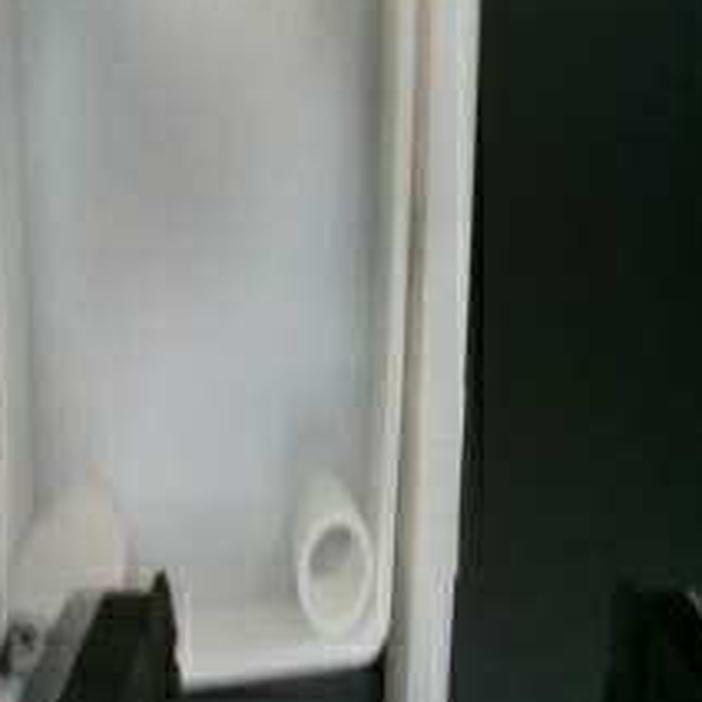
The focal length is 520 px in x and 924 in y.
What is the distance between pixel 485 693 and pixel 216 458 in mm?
171

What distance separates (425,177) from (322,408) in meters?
0.076

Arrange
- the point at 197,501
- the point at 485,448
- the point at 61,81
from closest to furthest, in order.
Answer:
the point at 61,81 < the point at 197,501 < the point at 485,448

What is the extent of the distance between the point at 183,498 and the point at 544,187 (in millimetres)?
192

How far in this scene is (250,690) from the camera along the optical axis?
0.257 m

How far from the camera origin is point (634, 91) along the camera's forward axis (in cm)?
26.6

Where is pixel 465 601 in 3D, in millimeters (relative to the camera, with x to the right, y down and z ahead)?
(62, 76, 284)

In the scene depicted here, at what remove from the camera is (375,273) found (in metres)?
0.241

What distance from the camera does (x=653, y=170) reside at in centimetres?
27.6

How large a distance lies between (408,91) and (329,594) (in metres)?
0.127

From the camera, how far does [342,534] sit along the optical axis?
0.749ft

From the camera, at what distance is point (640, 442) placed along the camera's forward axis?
0.984ft

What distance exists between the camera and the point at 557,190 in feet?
0.862

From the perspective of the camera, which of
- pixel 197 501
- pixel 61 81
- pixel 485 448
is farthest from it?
pixel 485 448

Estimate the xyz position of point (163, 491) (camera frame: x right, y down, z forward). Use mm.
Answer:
(-82, 35, 230)

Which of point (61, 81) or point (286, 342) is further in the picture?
point (286, 342)

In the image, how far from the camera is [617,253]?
0.278 meters

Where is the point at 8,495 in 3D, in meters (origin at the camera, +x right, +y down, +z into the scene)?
(-0.139, 0.033, 0.215)

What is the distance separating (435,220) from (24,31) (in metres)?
0.160

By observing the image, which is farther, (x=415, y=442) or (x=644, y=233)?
(x=644, y=233)

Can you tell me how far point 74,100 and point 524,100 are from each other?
196 mm

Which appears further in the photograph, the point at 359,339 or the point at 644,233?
the point at 644,233

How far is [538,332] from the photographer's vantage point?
271mm
